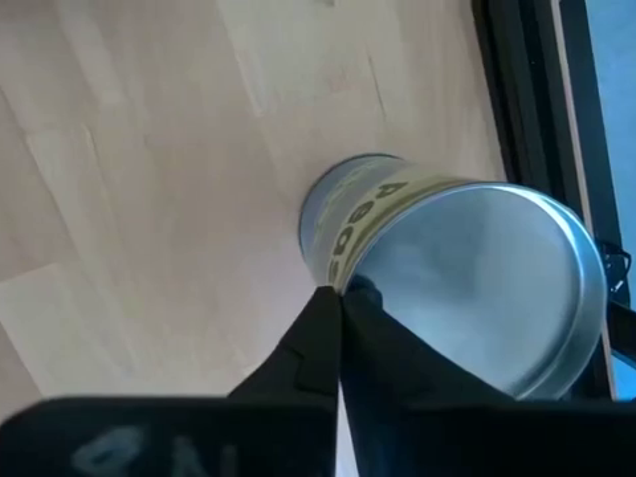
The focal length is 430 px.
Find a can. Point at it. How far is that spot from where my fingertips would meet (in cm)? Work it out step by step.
Where the fingertips would meet: pixel (331, 309), depth ~ 10.9 cm
Can: pixel (473, 251), depth ~ 11.6 cm
Ahead = object depth - fingertip depth = 11.6 - 10.9 = 0.7 cm
Right of the fingertips ~ 3.9 cm
Down from the fingertips ~ -1.5 cm
Distance = sqrt(ahead**2 + right**2 + down**2) = sqrt(0.7**2 + 3.9**2 + (-1.5)**2) = 4.2 cm
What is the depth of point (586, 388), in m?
0.204
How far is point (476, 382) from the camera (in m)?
0.061
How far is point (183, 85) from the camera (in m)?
0.171
